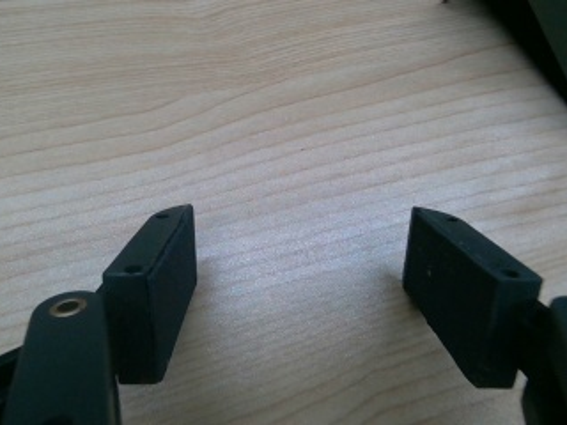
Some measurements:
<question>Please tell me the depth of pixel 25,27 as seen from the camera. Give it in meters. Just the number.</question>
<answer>0.16</answer>
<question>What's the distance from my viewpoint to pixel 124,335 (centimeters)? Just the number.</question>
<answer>7</answer>
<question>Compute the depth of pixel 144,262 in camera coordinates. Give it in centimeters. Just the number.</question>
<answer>7</answer>
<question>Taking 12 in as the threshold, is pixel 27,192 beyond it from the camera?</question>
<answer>no</answer>
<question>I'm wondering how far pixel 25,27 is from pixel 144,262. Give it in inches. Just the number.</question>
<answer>6</answer>
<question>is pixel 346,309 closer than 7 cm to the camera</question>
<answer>no</answer>
